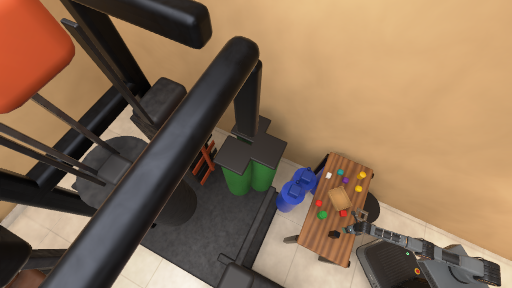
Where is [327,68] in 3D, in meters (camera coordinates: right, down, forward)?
(0.432, -0.456, 1.341)

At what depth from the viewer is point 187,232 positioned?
2.30m

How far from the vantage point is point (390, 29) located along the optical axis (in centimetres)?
100.8

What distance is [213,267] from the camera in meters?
2.18

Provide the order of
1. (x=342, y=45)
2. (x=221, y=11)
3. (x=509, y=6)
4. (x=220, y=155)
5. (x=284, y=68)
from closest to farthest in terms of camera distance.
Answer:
(x=509, y=6) < (x=342, y=45) < (x=221, y=11) < (x=284, y=68) < (x=220, y=155)

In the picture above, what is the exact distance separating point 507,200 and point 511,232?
602 millimetres

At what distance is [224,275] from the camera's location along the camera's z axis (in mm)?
1329

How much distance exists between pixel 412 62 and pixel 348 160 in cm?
104.9

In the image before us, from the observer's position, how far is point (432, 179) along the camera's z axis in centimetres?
178.1

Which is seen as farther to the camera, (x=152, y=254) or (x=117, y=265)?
(x=152, y=254)

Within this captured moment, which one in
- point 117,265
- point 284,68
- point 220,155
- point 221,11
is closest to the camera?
point 117,265

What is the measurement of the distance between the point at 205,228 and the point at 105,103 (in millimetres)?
1609

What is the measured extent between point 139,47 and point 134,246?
221.7 centimetres

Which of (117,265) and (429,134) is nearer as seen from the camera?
(117,265)

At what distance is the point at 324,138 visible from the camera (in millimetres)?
1987

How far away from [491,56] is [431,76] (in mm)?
211

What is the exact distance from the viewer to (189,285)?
216.0 centimetres

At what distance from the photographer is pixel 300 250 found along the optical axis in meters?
2.32

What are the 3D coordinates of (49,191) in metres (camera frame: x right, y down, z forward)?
(-0.980, 0.225, 1.054)

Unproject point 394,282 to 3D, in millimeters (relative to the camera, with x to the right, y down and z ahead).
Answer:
(1248, 1248, 2001)

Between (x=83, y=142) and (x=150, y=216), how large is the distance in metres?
0.97

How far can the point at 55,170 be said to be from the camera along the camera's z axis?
1040 millimetres

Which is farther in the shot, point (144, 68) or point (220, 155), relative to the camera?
point (144, 68)
